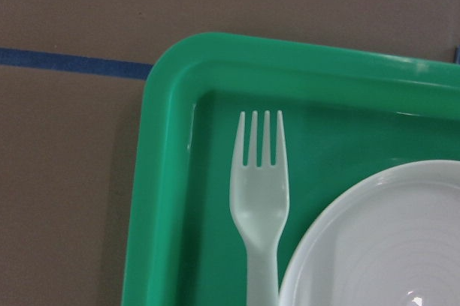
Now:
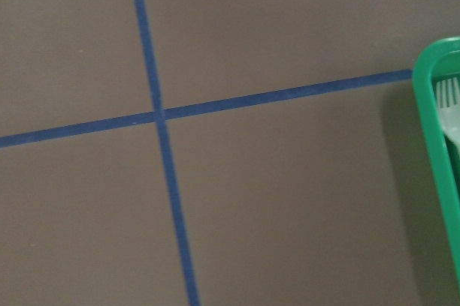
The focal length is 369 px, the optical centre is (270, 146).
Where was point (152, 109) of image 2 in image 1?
out of view
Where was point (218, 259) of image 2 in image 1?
out of view
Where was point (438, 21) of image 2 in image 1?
[203, 5]
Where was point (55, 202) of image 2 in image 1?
out of view
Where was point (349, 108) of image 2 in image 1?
[31, 97]
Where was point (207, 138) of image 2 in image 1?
out of view
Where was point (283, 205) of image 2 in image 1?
out of view
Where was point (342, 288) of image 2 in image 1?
out of view
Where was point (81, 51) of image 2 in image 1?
out of view
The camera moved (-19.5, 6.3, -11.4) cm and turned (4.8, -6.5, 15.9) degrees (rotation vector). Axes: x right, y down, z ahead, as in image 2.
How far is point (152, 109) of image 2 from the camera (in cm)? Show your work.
In image 1: out of view, so can't triangulate
Estimated depth ≈ 36.7 cm
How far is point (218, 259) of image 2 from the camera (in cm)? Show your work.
In image 1: out of view, so can't triangulate
Estimated depth ≈ 35.1 cm
